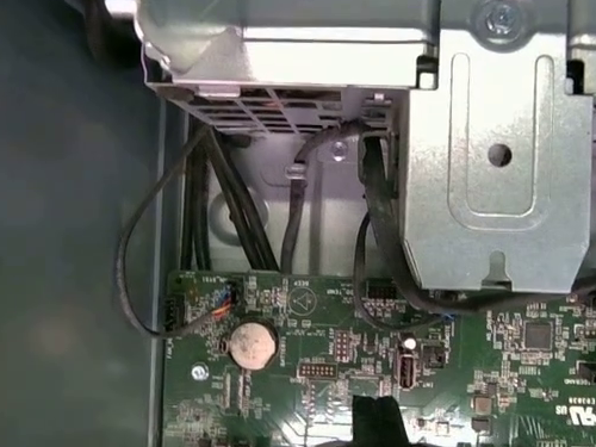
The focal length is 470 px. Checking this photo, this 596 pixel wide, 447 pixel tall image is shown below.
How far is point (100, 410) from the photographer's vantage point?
0.553ft

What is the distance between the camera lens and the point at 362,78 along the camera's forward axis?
125mm

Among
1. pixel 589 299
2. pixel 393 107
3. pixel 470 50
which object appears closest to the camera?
pixel 470 50

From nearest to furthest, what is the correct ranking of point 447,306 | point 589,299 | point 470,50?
1. point 470,50
2. point 447,306
3. point 589,299

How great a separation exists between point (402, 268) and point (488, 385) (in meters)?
0.102

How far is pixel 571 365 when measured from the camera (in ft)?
0.644

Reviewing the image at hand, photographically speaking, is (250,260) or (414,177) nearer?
(414,177)

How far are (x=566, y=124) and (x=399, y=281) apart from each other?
6.2 cm

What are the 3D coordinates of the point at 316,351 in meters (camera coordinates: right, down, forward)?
(0.008, 0.055, 0.208)

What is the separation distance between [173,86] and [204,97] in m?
0.014

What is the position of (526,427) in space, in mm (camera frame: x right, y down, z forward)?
(98, 88, 199)

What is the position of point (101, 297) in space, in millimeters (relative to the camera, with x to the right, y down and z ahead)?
(-66, 25, 166)

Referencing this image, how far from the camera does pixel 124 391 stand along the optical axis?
0.186m

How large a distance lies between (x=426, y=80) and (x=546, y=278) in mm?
61

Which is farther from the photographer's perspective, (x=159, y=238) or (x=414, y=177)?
(x=159, y=238)

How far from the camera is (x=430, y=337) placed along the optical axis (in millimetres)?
202

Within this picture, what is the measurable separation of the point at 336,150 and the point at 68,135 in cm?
11.3

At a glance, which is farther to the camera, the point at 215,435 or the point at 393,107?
the point at 215,435

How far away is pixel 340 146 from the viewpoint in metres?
0.215

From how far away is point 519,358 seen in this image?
0.198 meters

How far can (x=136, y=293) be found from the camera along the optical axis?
190 mm

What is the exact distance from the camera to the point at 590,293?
0.193 meters

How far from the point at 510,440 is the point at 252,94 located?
179 mm
